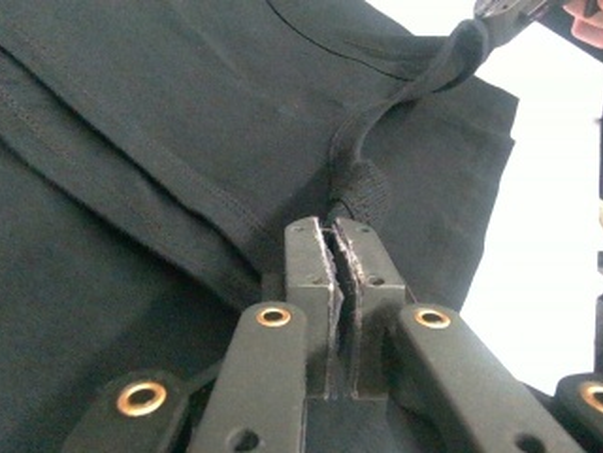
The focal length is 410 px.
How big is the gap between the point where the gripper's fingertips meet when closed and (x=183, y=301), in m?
0.06

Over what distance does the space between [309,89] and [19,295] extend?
18.4cm

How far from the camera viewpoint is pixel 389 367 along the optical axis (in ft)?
0.26

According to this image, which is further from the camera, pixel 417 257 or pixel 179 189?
pixel 417 257

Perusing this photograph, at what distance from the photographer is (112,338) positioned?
0.432ft

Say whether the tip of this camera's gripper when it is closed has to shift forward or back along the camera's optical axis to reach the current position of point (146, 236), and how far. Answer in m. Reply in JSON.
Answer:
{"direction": "forward", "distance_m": 0.033}

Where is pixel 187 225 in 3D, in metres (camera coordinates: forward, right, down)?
(0.163, -0.046, 0.000)

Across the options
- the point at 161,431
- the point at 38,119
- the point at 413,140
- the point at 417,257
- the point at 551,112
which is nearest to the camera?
the point at 161,431

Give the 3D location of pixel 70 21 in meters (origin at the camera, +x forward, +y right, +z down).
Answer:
(0.207, -0.120, -0.106)

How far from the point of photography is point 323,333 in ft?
0.27

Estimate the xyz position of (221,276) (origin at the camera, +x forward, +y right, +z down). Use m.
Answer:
(0.152, -0.030, 0.019)

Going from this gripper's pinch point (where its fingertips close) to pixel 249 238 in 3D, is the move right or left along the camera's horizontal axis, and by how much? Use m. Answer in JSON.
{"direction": "left", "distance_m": 0.028}

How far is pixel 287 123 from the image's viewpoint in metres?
0.22

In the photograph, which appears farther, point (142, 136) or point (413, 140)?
point (413, 140)

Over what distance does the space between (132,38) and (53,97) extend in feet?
0.21

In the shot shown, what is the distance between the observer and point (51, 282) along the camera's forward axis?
0.14m

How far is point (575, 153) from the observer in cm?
32.3

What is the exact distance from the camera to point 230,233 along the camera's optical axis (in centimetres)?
16.6

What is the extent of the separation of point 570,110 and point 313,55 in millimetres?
253

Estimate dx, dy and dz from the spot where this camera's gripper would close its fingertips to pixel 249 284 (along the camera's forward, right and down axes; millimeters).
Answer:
(42, -26, 14)

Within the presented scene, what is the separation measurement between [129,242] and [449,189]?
0.565ft

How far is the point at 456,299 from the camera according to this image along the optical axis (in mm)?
195

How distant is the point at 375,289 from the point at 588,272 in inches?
8.80

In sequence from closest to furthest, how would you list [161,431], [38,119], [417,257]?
1. [161,431]
2. [38,119]
3. [417,257]

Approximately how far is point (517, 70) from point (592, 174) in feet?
0.42

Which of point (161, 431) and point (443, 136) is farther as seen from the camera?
point (443, 136)

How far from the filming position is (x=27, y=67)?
17.6 centimetres
